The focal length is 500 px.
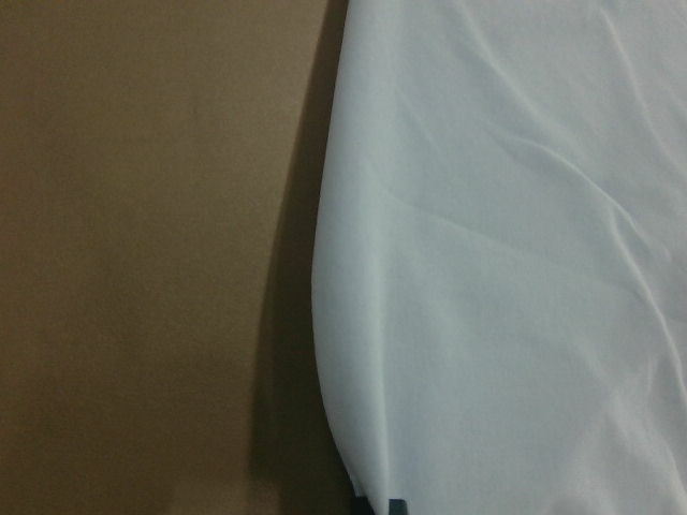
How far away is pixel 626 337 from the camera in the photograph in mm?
272

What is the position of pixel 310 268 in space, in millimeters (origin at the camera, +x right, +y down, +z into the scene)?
(-12, 3, 173)

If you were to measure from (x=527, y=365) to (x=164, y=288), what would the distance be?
0.163m

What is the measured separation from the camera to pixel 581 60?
0.931 feet

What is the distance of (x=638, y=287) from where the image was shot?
28.6cm

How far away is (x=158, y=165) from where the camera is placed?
0.149 metres

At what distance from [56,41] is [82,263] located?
2.46 inches

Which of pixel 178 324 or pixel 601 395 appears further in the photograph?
pixel 601 395

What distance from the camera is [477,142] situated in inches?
8.96

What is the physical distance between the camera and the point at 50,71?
13.7cm

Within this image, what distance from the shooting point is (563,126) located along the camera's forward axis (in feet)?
0.870

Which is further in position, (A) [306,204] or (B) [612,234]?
(B) [612,234]

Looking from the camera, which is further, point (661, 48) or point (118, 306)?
point (661, 48)

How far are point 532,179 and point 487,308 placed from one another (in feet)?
0.241

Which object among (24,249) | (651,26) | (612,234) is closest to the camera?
(24,249)

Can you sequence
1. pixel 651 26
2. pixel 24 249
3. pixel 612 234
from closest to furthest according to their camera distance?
pixel 24 249
pixel 612 234
pixel 651 26

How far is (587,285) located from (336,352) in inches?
6.25

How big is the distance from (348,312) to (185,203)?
6.5cm

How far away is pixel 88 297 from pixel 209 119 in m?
0.066

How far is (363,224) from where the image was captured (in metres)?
0.184

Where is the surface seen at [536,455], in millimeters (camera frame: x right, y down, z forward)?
(86, 87, 223)

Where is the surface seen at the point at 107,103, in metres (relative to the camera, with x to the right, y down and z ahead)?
(-0.068, -0.045, 0.144)

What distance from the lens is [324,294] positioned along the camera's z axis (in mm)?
172
